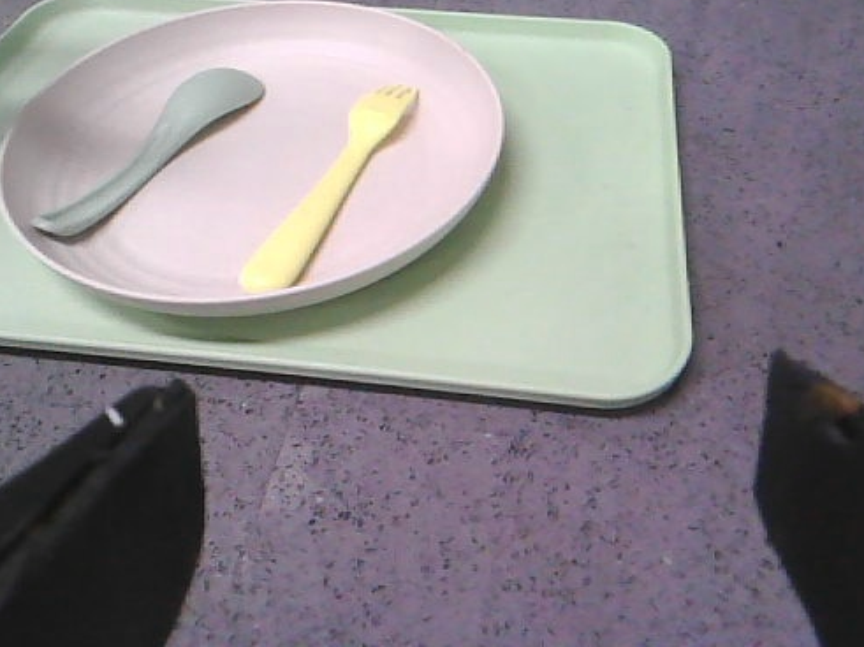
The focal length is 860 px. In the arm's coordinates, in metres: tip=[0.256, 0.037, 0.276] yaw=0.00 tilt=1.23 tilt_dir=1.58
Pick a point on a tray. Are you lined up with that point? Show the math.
Tray: at (551, 299)
Where the gripper would land if it went straight down: below the picture
Gap right in the picture: about 0.027 m
Gap up in the picture: about 0.178 m
Picture right, in the arm's axes = (cos(yaw), sin(yaw)) = (cos(0.00), sin(0.00)) = (1.000, 0.000)
Picture up, in the arm's axes = (-sin(yaw), cos(yaw)) = (0.000, 1.000)
Move = gap right * picture right + gap up * picture up = 0.027 * (1.000, 0.000) + 0.178 * (0.000, 1.000) = (0.027, 0.178) m
Target = tip + move = (0.256, 0.037) + (0.027, 0.178) = (0.283, 0.215) m
Distance to move = sqrt(0.027^2 + 0.178^2) = 0.180 m
Lined up (within 0.02 m)? 0.180 >= 0.02, so no
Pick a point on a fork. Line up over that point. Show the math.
Fork: at (277, 264)
Where the gripper would land if it went straight down: below the picture
Gap right in the picture: about -0.086 m
Gap up in the picture: about 0.193 m
Picture right, in the arm's axes = (cos(yaw), sin(yaw)) = (cos(0.00), sin(0.00)) = (1.000, 0.000)
Picture up, in the arm's axes = (-sin(yaw), cos(yaw)) = (0.000, 1.000)
Move = gap right * picture right + gap up * picture up = -0.086 * (1.000, 0.000) + 0.193 * (0.000, 1.000) = (-0.086, 0.193) m
Target = tip + move = (0.256, 0.037) + (-0.086, 0.193) = (0.170, 0.230) m
Distance to move = sqrt((-0.086)^2 + 0.193^2) = 0.211 m
Lined up before moving (within 0.02 m)? 0.211 >= 0.02, so no
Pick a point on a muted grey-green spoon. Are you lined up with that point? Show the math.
Muted grey-green spoon: at (210, 94)
Where the gripper would land if it went straight down: below the picture
Gap right in the picture: about -0.135 m
Gap up in the picture: about 0.304 m
Picture right, in the arm's axes = (cos(yaw), sin(yaw)) = (cos(0.00), sin(0.00)) = (1.000, 0.000)
Picture up, in the arm's axes = (-sin(yaw), cos(yaw)) = (0.000, 1.000)
Move = gap right * picture right + gap up * picture up = -0.135 * (1.000, 0.000) + 0.304 * (0.000, 1.000) = (-0.135, 0.304) m
Target = tip + move = (0.256, 0.037) + (-0.135, 0.304) = (0.121, 0.341) m
Distance to move = sqrt((-0.135)^2 + 0.304^2) = 0.333 m
Lined up (within 0.02 m)? 0.333 >= 0.02, so no
